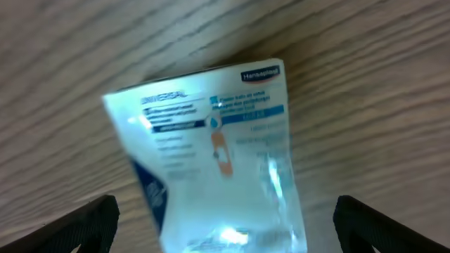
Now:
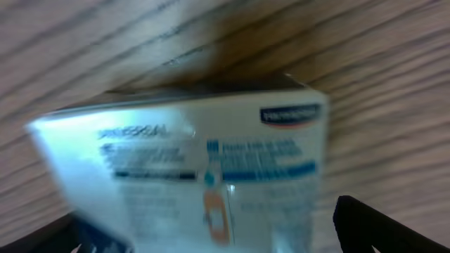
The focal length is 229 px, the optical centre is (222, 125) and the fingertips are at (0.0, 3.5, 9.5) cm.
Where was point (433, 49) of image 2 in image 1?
[385, 36]
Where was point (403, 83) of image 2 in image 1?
[366, 63]
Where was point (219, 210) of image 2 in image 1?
[222, 145]
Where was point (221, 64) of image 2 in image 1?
[227, 53]
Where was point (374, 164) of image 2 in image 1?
[352, 128]
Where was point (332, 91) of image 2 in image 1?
[312, 70]
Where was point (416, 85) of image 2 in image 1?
[376, 64]
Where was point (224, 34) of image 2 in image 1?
[229, 32]
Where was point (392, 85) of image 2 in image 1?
[358, 64]
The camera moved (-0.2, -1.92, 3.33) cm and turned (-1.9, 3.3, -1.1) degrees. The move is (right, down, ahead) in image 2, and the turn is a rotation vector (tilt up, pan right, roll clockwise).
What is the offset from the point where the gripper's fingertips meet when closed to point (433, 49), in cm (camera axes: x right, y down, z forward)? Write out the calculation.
Match in image 1: (385, 36)
Lens distortion: small
With the camera's turn undone = (385, 36) rotated by (1.9, -3.3, 1.1) degrees = (370, 34)
Parallax in x = 370 - 433 = -63 px
Pixels from centre = 370 - 222 = 148 px
Depth = (focal length * move right - pixels from centre * move ahead) / parallax = (229 * (-0.2) - 148 * 3.33) / (-63) = (-45.8 - 492.84) / (-63) = -538.64 / (-63) = 8.5 cm
Right of the camera = (x - centre x) * depth / focal length = (433 - 222) * 8.5 / 229 = 7.8 cm
Down from the camera = (y - centre y) * depth / focal length = (49 - 125) * 8.5 / 229 = -2.8 cm
Offset = (right, down, depth) - fingertips = (7.8, -2.8, 8.5) - (0.0, 3.5, 9.5) = (7.8, -6.3, -1.0) cm
Between the fingers? no
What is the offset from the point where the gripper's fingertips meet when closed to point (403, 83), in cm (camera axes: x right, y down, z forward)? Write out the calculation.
Match in image 1: (366, 63)
Lens distortion: small
With the camera's turn undone = (366, 63) rotated by (1.9, -3.3, 1.1) degrees = (351, 60)
Parallax in x = 351 - 403 = -52 px
Pixels from centre = 351 - 222 = 129 px
Depth = (focal length * move right - pixels from centre * move ahead) / parallax = (229 * (-0.2) - 129 * 3.33) / (-52) = (-45.8 - 429.57) / (-52) = -475.37 / (-52) = 9.1 cm
Right of the camera = (x - centre x) * depth / focal length = (403 - 222) * 9.1 / 229 = 7.2 cm
Down from the camera = (y - centre y) * depth / focal length = (83 - 125) * 9.1 / 229 = -1.7 cm
Offset = (right, down, depth) - fingertips = (7.2, -1.7, 9.1) - (0.0, 3.5, 9.5) = (7.2, -5.2, -0.4) cm
Between the fingers? no
